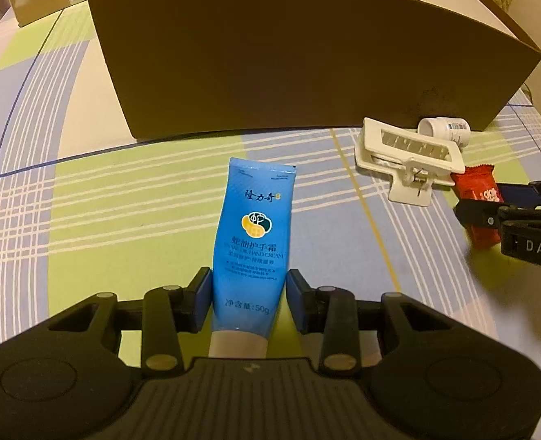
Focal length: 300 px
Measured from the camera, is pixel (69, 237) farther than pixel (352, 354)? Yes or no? Yes.
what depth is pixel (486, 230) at Approx. 187 millimetres.
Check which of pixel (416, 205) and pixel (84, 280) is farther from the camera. Pixel (416, 205).
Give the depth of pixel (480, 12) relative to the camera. Approx. 206 millimetres.
